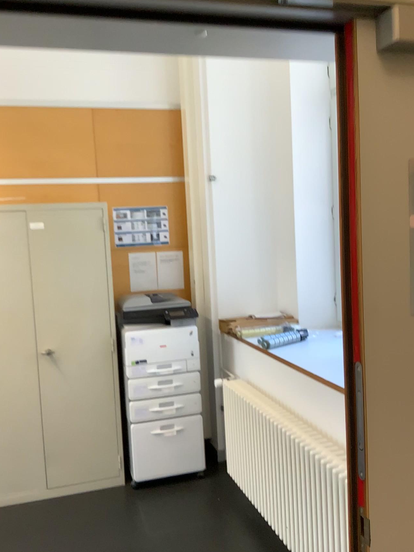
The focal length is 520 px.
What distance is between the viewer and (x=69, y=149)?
3.77m

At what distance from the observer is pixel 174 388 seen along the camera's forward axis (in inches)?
136

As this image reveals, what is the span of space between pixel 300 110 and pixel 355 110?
9.19 ft

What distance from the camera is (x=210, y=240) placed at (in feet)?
12.4

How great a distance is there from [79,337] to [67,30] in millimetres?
2687

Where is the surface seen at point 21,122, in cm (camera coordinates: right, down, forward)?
(-131, -109, 366)

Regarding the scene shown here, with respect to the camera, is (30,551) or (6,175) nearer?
(30,551)

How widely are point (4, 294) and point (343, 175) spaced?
273cm

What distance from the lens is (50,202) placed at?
369 cm

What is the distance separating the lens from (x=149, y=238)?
399cm

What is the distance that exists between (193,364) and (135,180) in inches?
57.3

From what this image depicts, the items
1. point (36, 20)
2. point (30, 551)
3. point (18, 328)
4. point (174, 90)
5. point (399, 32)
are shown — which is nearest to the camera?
point (36, 20)

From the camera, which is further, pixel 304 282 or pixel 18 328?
pixel 304 282

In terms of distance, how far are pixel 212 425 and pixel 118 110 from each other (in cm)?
237

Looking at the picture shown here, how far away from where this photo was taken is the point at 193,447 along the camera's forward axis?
11.5 ft

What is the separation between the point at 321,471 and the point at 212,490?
1.39 metres

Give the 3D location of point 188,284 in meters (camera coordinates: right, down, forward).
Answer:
(-0.14, 0.07, 4.01)

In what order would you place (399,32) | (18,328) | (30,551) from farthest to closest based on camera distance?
(18,328) > (30,551) > (399,32)

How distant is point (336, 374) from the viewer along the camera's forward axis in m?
2.55

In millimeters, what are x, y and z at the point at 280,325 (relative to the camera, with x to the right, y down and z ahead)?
(501, 340, 3561)

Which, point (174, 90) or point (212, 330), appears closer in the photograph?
point (212, 330)

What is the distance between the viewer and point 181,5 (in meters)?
0.85

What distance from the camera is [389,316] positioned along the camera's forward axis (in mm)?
996
